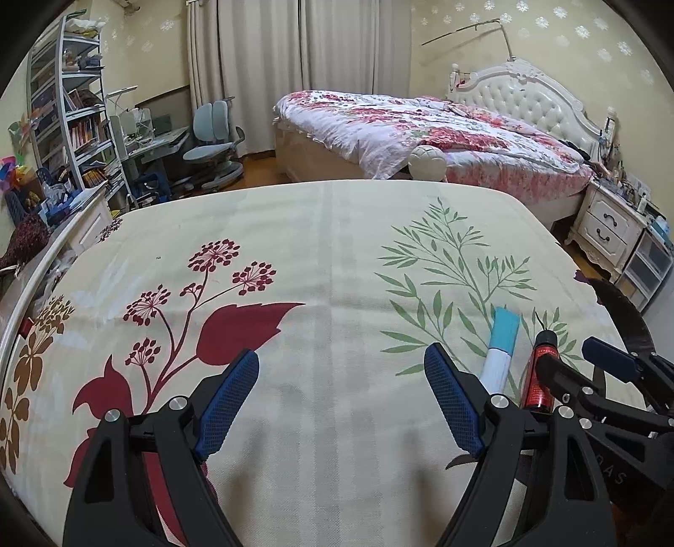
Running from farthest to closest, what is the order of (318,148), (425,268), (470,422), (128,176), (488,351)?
1. (128,176)
2. (318,148)
3. (425,268)
4. (488,351)
5. (470,422)

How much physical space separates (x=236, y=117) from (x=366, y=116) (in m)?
2.03

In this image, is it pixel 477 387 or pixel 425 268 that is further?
pixel 425 268

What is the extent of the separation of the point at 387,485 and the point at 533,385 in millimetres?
106

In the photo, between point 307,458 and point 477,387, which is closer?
point 477,387

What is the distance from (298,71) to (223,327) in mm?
2912

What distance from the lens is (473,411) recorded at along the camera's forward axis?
6.7cm

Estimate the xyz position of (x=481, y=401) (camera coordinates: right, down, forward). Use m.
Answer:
(0.048, 0.040, 0.071)

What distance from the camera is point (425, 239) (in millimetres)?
257

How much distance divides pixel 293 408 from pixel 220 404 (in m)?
0.07

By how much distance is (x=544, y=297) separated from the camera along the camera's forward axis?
195 millimetres

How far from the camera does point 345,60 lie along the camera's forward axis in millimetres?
2068

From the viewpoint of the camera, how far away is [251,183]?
202.6 centimetres

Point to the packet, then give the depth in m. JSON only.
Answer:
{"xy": [501, 348], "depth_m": 0.149}

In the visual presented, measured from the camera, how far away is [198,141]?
2006 mm

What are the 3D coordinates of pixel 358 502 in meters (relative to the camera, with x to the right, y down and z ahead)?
(0.010, 0.112, 0.096)

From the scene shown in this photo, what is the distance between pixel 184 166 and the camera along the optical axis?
2120mm

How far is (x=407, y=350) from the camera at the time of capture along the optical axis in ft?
0.54
